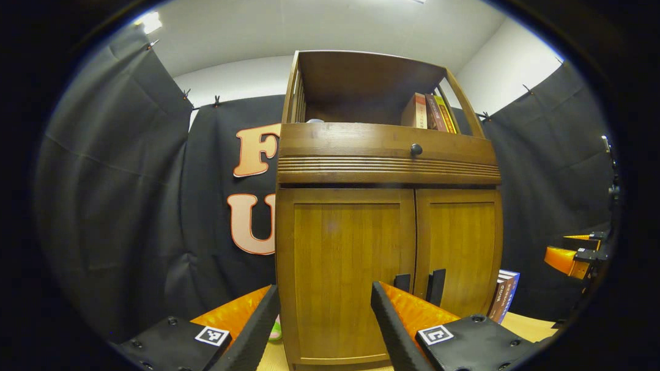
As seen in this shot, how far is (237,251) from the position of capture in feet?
2.79

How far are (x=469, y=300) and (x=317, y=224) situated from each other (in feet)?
1.53

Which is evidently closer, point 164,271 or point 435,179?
point 435,179

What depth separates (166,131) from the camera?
2.341ft

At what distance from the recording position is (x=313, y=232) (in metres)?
0.37

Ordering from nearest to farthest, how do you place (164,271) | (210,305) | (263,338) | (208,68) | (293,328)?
(263,338), (293,328), (164,271), (210,305), (208,68)

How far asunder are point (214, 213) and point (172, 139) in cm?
52.3

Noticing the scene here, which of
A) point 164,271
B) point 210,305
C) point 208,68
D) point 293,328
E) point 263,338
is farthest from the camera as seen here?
point 208,68

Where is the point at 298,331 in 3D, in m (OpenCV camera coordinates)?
(-0.066, 0.364, 0.313)

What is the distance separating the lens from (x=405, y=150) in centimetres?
39.8

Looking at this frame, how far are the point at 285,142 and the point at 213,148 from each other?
0.82 m

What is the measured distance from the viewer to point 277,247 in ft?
1.17

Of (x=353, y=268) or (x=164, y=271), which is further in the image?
(x=164, y=271)

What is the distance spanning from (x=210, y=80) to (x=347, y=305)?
1921 mm

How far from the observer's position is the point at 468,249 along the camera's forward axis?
36.0 centimetres

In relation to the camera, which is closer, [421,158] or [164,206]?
[421,158]

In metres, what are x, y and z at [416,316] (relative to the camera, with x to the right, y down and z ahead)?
(0.052, 0.085, 0.081)

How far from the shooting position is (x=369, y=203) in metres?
0.38

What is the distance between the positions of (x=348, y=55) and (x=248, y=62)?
136.4 cm

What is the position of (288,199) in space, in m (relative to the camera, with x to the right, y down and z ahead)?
(-0.082, 0.031, 0.377)

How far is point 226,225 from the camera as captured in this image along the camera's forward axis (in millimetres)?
870

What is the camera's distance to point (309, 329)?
31.6cm

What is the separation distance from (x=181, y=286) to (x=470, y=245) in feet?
3.72
